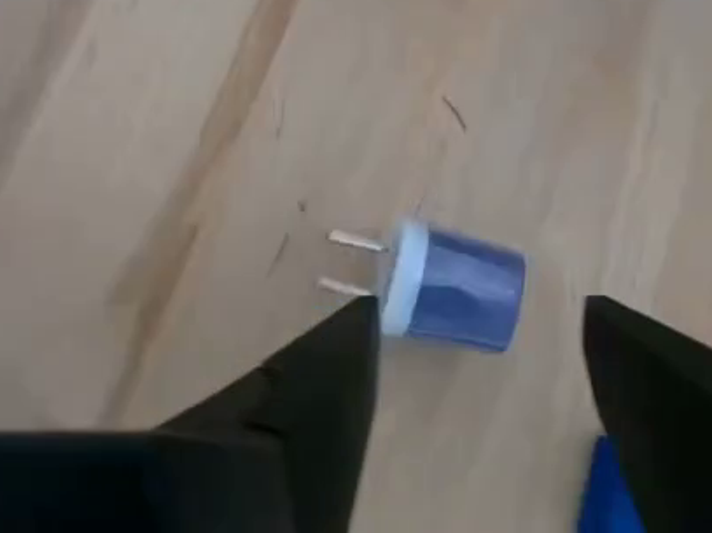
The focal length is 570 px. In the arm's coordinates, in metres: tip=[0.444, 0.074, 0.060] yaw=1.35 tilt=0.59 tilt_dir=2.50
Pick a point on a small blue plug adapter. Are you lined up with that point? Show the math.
Small blue plug adapter: at (457, 289)
Where the gripper would land: (431, 318)
Error right in the picture: about 0.006 m
Error up in the picture: about 0.007 m
Picture right, in the arm's axes = (cos(yaw), sin(yaw)) = (cos(1.35), sin(1.35)) = (0.219, 0.976)
Picture up, in the arm's axes = (-sin(yaw), cos(yaw)) = (-0.976, 0.219)
Move = error right * picture right + error up * picture up = 0.006 * (0.219, 0.976) + 0.007 * (-0.976, 0.219) = (-0.006, 0.007) m
New position = tip + move = (0.444, 0.074) + (-0.006, 0.007) = (0.438, 0.081) m
Length of the move = sqrt((-0.006)^2 + 0.007^2) = 0.009 m
Lined up (within 0.02 m)? 0.009 < 0.02, so yes
